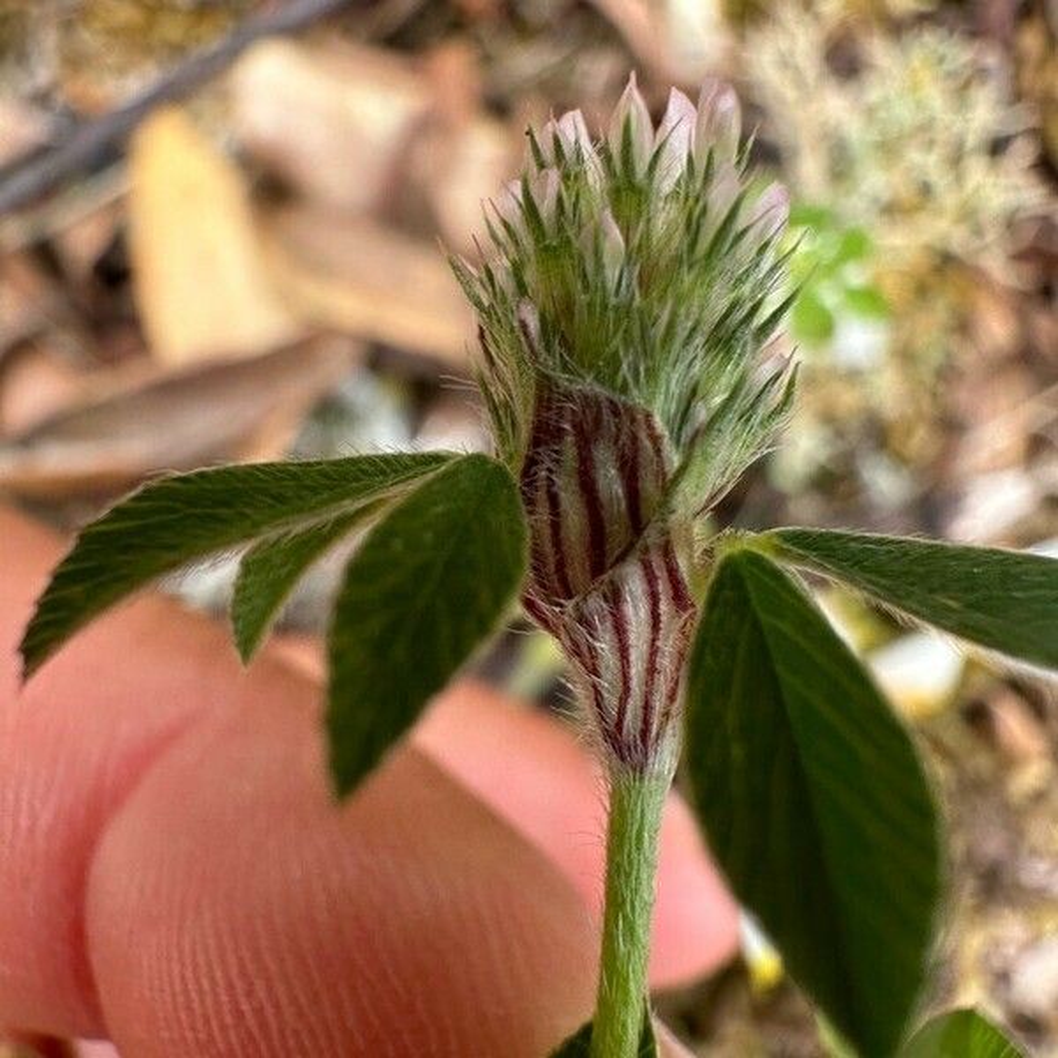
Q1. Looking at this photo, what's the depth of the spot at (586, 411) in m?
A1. Around 0.052 m

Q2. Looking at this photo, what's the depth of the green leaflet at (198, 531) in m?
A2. Around 0.052 m

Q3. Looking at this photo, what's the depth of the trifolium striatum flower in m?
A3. Around 0.052 m

